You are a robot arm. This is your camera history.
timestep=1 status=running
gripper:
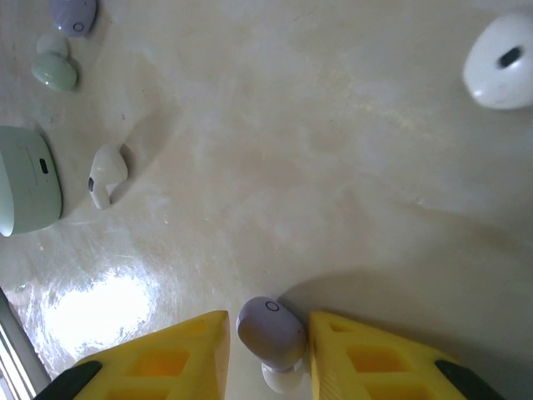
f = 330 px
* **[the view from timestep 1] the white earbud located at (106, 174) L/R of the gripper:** left
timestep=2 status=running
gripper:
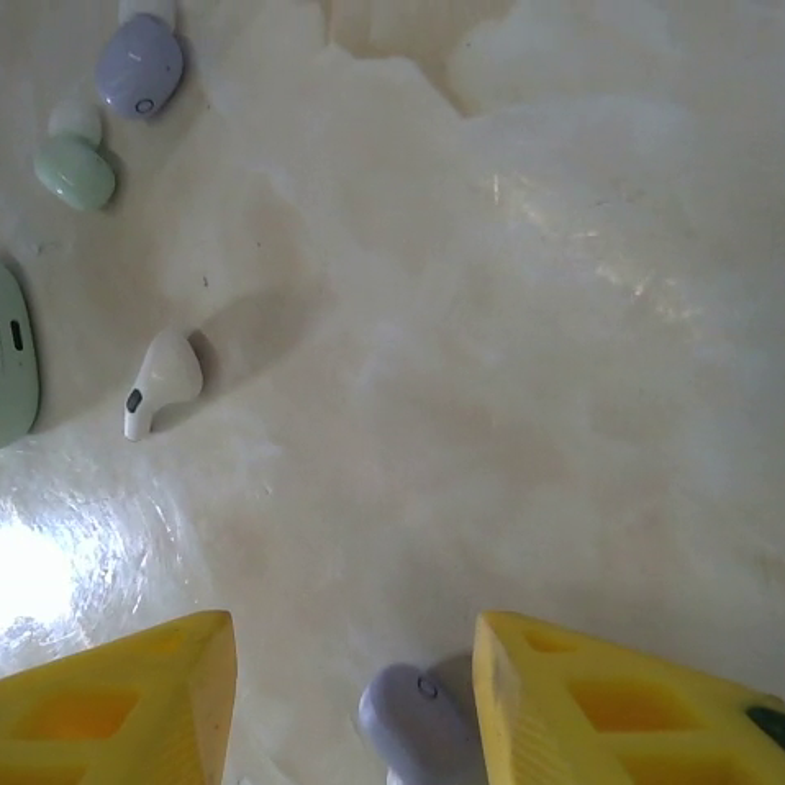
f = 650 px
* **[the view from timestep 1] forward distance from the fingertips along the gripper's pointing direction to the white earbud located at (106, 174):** 0.054 m
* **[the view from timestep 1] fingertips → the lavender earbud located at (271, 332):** 0.004 m
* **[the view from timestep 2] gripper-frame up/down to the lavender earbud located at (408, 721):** down by 0.025 m
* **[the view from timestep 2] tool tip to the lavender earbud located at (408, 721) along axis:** 0.006 m
